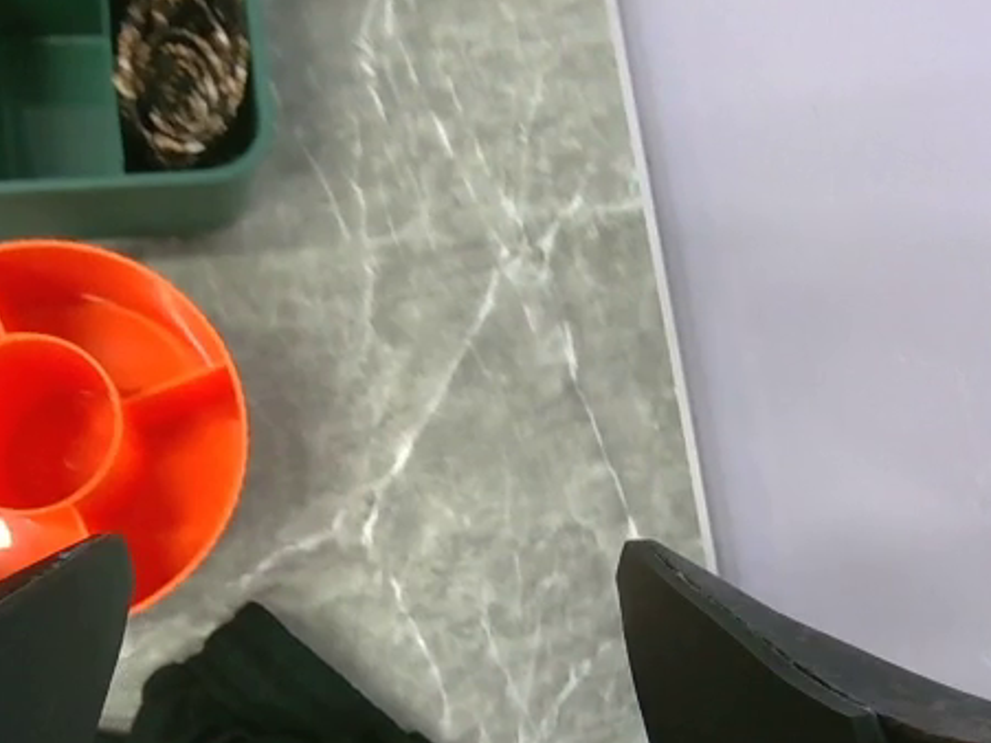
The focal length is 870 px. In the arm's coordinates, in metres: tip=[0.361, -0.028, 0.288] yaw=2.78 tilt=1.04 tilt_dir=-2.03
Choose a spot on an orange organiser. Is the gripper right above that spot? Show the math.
Orange organiser: at (38, 398)
Spot straight below the gripper: (296, 577)
Offset right in the picture ≈ -0.115 m
Offset up in the picture ≈ 0.075 m
Picture right, in the arm's axes = (cos(yaw), sin(yaw)) = (cos(2.78), sin(2.78)) = (-0.935, 0.354)
Picture up, in the arm's axes = (-sin(yaw), cos(yaw)) = (-0.354, -0.935)
Move = offset right × picture right + offset up × picture up = -0.115 × (-0.935, 0.354) + 0.075 × (-0.354, -0.935) = (0.081, -0.111) m
Target = tip + move = (0.361, -0.028) + (0.081, -0.111) = (0.442, -0.139) m
Length of the move = √(0.081² + (-0.111)²) = 0.137 m
Lined up (within 0.02 m)? 0.137 ≥ 0.02, so no
